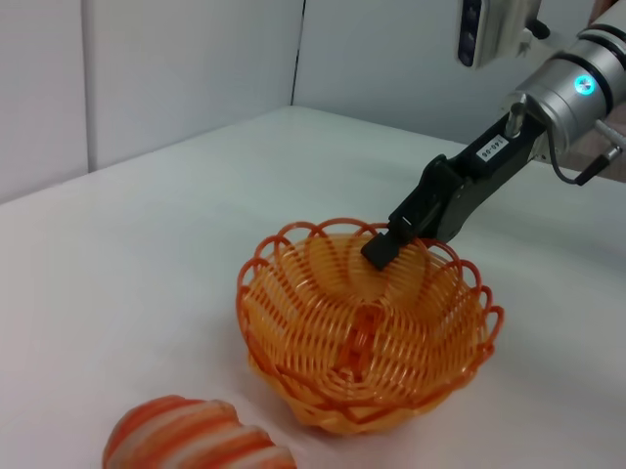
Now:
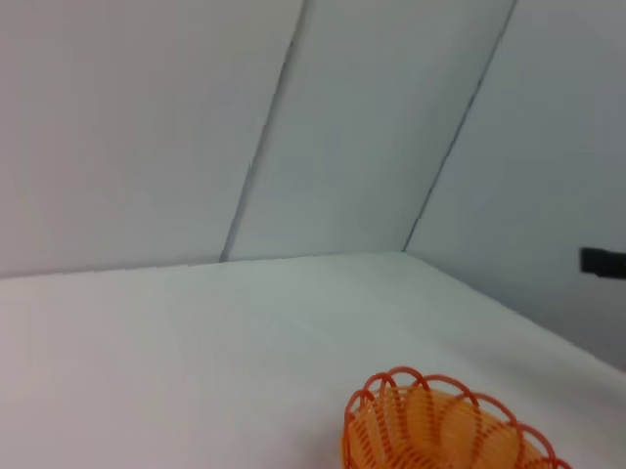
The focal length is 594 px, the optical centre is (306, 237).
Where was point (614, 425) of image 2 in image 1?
[519, 210]
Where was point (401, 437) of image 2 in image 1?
[310, 289]
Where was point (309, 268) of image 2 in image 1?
[192, 150]
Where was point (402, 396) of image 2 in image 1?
[300, 251]
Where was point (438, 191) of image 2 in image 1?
[307, 30]
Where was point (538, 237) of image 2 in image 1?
[415, 50]
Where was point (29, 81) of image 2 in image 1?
out of view
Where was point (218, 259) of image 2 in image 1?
[86, 169]
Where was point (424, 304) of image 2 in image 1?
[319, 151]
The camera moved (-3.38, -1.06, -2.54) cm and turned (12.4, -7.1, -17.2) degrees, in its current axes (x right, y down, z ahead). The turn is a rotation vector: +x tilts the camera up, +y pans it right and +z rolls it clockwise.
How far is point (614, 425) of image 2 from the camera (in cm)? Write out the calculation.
Same point in image 1: (519, 210)
Lens distortion: small
Without the rotation = (519, 210) rotated by (-12.4, 7.1, 17.2) degrees = (591, 422)
Parallax in x = 591 - 614 = -23 px
Pixels from centre = 591 - 306 = 285 px
Depth = (focal length · move right - pixels from centre · move ahead) / parallax = (594 · (-3.38) - 285 · (-2.54)) / (-23) = (-2007.72 - (-723.9)) / (-23) = -1283.82 / (-23) = 55.8 cm
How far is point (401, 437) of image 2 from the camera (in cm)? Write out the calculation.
Same point in image 1: (310, 289)
Lens distortion: small
Without the rotation = (310, 289) rotated by (-12.4, 7.1, 17.2) degrees = (349, 432)
Parallax in x = 349 - 401 = -52 px
Pixels from centre = 349 - 306 = 43 px
Depth = (focal length · move right - pixels from centre · move ahead) / parallax = (594 · (-3.38) - 43 · (-2.54)) / (-52) = (-2007.72 - (-109.22)) / (-52) = -1898.5 / (-52) = 36.5 cm
